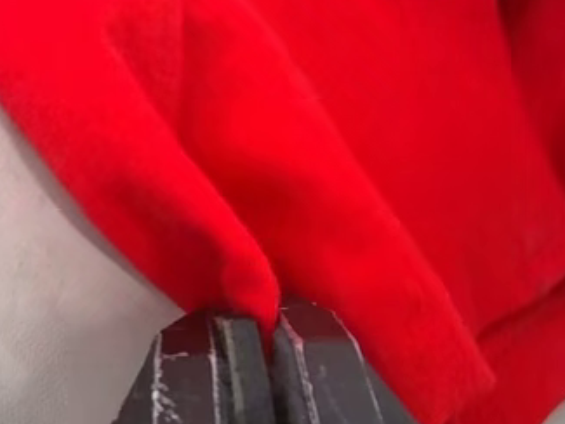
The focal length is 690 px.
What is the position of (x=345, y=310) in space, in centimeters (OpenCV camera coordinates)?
(0.8, 1.3, 9.5)

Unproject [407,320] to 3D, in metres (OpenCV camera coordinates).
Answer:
(0.017, 0.015, 0.097)

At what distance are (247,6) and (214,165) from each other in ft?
0.087

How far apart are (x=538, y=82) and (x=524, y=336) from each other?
0.173 feet

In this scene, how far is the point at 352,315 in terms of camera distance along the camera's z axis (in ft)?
0.312

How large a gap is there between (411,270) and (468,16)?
66 mm

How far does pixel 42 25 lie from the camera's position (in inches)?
3.42

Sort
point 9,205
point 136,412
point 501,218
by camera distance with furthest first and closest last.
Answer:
1. point 501,218
2. point 9,205
3. point 136,412

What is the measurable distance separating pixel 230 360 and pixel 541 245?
3.65 inches

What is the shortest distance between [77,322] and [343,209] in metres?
0.040

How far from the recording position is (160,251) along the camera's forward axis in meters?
0.089

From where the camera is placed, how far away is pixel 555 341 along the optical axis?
5.92 inches

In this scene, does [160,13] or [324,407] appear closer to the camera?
[324,407]

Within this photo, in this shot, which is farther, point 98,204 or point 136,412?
point 98,204

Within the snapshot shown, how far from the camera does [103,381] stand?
88mm

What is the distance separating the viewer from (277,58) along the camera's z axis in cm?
10.6

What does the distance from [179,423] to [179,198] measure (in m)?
0.033

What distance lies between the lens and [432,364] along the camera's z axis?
0.098m

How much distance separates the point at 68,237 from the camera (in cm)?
8.8

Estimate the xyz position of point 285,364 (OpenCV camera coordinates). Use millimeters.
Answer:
(0, 16, 70)

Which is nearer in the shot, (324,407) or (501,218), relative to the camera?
(324,407)

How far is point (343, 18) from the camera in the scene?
0.130 meters

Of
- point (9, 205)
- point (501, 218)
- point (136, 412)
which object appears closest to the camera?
point (136, 412)
